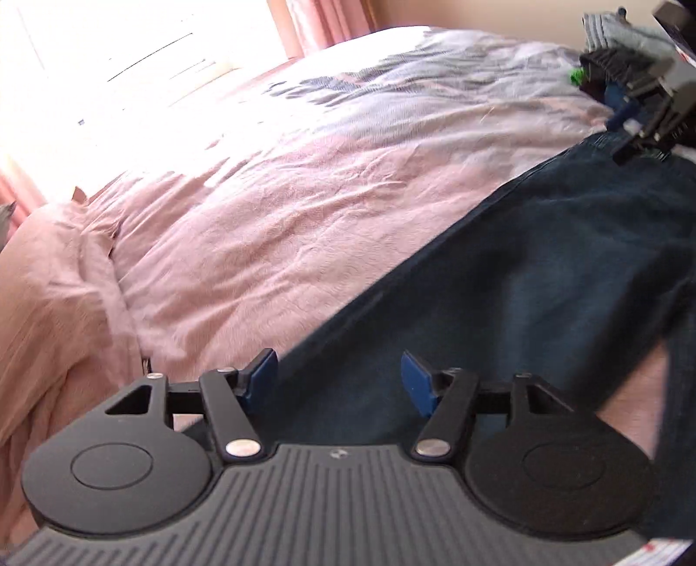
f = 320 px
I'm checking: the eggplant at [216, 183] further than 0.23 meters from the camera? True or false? not visible
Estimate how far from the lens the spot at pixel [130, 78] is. approximately 1.542 meters
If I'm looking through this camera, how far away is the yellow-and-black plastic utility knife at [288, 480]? no yellow-and-black plastic utility knife in view
